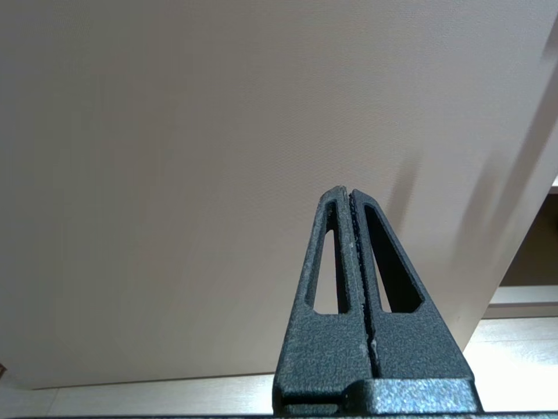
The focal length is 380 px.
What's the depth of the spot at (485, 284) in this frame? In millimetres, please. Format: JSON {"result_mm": 668}
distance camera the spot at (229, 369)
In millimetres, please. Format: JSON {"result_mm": 825}
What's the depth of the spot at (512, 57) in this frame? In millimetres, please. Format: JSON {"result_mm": 410}
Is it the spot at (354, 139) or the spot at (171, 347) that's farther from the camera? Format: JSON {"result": "spot at (171, 347)"}
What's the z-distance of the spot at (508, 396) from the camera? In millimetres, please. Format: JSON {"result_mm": 779}
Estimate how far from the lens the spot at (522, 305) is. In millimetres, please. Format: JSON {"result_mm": 900}
